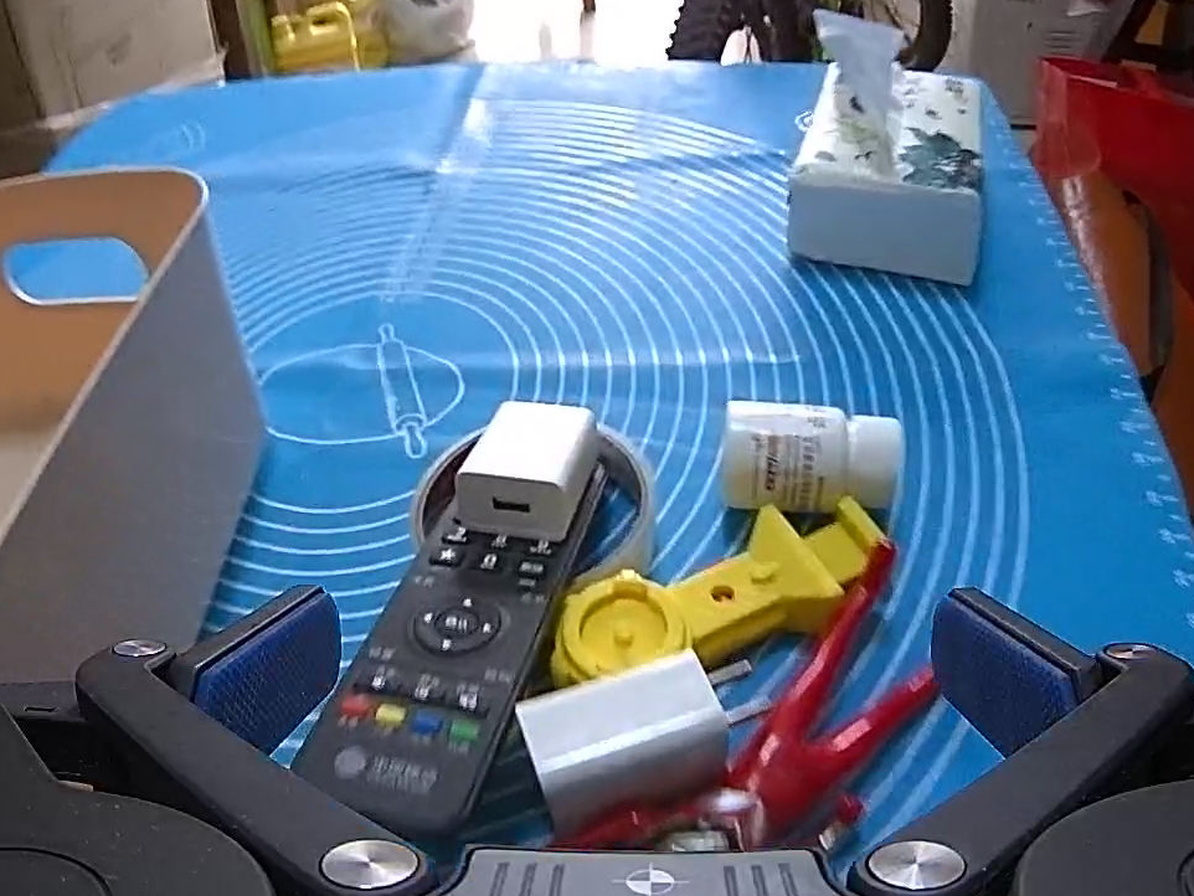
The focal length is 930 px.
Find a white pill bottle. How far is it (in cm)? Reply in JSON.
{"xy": [788, 454], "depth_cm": 30.3}
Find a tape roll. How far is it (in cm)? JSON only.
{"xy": [623, 461], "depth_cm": 32.8}
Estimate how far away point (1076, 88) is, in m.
0.97
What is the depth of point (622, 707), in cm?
22.5
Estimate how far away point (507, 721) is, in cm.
22.6
